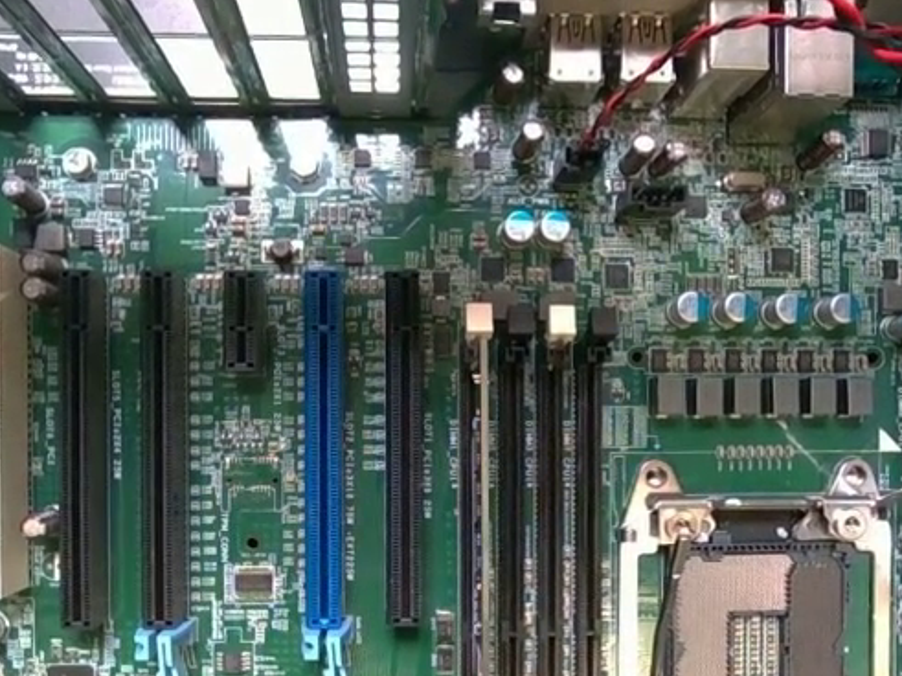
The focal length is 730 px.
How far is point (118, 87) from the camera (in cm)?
17.7
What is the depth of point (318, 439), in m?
0.183
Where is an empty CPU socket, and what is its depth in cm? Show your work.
Location: (755, 653)
Edges: (674, 649), (843, 653)
Span in pixels = sqrt((843 - 674)^2 + (653 - 649)^2) = 169 px
Actual span ≈ 4.7 cm
Distance = focal length * actual span / span in pixels = 730 * 4.7 / 169 = 20.3 cm
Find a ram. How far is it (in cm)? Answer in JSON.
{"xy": [480, 522], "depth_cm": 19.0}
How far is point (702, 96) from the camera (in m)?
0.182
